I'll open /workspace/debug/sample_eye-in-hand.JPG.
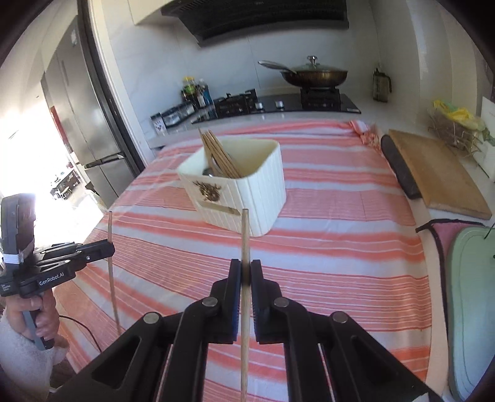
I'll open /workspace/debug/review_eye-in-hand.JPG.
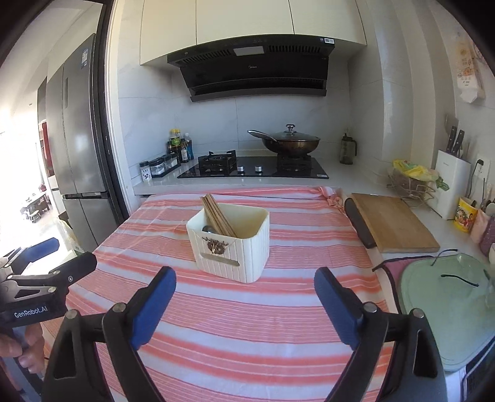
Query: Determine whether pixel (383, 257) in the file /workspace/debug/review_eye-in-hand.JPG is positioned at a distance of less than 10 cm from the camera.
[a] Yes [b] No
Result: [b] No
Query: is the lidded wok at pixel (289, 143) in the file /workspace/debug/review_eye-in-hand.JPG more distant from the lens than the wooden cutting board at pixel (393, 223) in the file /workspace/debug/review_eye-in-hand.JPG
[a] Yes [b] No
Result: [a] Yes
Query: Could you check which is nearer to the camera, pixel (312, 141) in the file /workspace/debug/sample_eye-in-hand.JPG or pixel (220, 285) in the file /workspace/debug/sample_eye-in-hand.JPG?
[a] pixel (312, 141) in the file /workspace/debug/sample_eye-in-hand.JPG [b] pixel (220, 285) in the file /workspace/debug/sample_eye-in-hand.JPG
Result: [b] pixel (220, 285) in the file /workspace/debug/sample_eye-in-hand.JPG
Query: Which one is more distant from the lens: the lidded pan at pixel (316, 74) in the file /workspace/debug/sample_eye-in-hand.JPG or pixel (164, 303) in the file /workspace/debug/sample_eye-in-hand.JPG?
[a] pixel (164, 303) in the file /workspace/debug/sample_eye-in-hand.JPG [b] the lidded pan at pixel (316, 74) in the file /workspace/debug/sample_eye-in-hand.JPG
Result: [b] the lidded pan at pixel (316, 74) in the file /workspace/debug/sample_eye-in-hand.JPG
